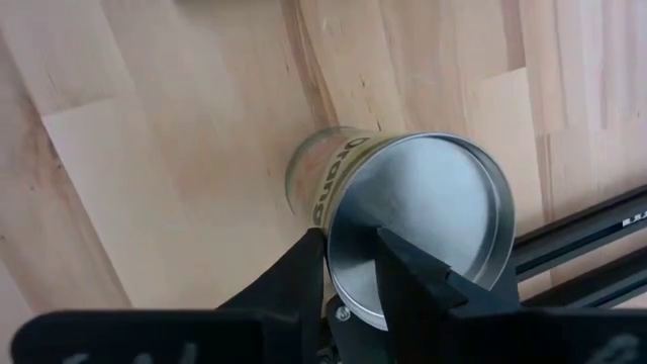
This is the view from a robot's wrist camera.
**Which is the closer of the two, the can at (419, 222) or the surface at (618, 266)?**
the can at (419, 222)

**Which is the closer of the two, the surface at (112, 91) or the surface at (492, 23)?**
the surface at (112, 91)

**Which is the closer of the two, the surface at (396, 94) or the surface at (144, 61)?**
the surface at (144, 61)

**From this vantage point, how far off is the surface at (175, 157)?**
17.1 cm

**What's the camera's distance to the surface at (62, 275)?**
17.0 cm

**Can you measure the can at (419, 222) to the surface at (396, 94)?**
10.5 cm

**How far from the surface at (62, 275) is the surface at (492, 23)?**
28.3 cm

